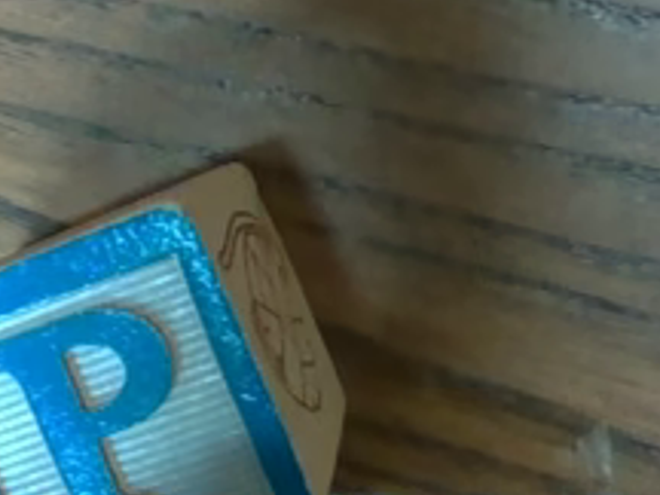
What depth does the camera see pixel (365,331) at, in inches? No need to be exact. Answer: 4 inches
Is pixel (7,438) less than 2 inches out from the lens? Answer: no
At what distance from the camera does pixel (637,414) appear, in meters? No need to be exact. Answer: 0.11 meters
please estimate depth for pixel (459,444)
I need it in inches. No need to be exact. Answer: 4 inches
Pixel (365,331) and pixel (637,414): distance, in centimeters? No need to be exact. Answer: 3 centimeters
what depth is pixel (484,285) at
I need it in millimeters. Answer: 107 millimeters
